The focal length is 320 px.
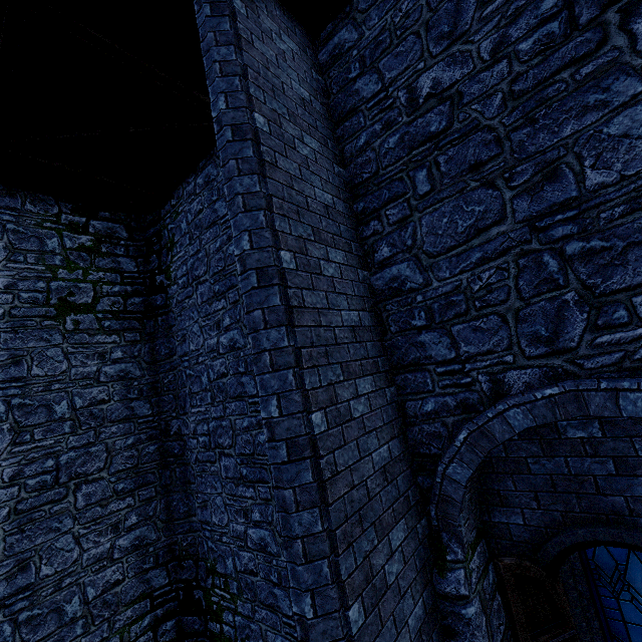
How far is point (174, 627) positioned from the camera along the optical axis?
263 inches

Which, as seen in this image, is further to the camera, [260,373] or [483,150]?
[483,150]

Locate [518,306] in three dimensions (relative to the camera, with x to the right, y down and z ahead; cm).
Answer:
(194, -14, 316)

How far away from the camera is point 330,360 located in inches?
123

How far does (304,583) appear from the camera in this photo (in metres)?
2.47

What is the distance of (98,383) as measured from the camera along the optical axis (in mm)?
6883

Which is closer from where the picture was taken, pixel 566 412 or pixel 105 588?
pixel 566 412

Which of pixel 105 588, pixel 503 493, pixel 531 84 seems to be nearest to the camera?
pixel 531 84

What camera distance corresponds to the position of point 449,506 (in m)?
3.46

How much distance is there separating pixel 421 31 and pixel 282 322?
389 cm

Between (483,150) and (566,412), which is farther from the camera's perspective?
(483,150)

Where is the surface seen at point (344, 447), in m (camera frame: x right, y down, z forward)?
(0.22, 1.16, 2.94)

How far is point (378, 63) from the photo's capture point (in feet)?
13.6

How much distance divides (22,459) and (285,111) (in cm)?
721

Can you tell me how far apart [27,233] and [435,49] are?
26.4 feet

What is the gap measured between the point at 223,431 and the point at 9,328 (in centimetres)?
444

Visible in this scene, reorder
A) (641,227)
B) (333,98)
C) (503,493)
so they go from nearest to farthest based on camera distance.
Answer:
(641,227) → (503,493) → (333,98)

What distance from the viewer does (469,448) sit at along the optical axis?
334 centimetres

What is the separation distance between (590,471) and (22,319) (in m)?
9.17

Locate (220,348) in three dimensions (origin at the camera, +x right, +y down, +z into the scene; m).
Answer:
(-2.00, 0.55, 6.36)

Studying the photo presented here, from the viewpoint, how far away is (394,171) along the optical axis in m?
4.00

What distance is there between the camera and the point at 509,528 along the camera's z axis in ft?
12.4

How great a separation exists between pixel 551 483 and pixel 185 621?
25.3 feet
